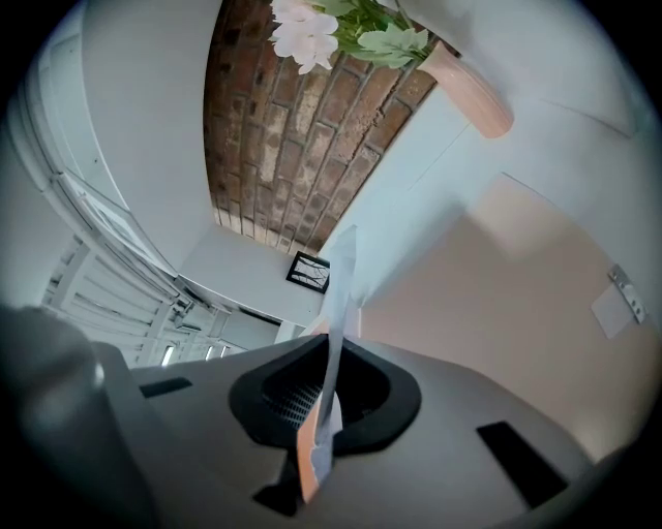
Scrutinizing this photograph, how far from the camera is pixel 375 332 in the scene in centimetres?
22.2

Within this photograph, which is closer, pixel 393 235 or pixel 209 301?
pixel 393 235

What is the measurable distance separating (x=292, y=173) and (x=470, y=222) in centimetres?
42.8

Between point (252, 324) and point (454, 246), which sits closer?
point (454, 246)

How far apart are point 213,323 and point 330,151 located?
368.4cm

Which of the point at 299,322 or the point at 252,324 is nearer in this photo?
the point at 299,322

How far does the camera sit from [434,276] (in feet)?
0.546

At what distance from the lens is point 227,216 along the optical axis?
0.602 metres

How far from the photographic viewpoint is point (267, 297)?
1.639 feet

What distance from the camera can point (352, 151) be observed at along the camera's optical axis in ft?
1.077

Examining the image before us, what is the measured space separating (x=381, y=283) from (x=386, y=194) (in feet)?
0.642

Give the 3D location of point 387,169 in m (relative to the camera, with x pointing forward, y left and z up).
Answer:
(0.276, -0.112, 0.180)

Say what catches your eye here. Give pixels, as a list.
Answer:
- sheet (337,301)

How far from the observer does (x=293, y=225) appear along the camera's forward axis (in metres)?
0.577

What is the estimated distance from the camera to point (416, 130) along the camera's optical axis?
20.4 centimetres

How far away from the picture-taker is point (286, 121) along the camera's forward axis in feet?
0.952

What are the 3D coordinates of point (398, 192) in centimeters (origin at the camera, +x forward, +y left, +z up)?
(30.6, -14.6, 14.6)

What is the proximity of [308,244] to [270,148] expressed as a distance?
0.387 m
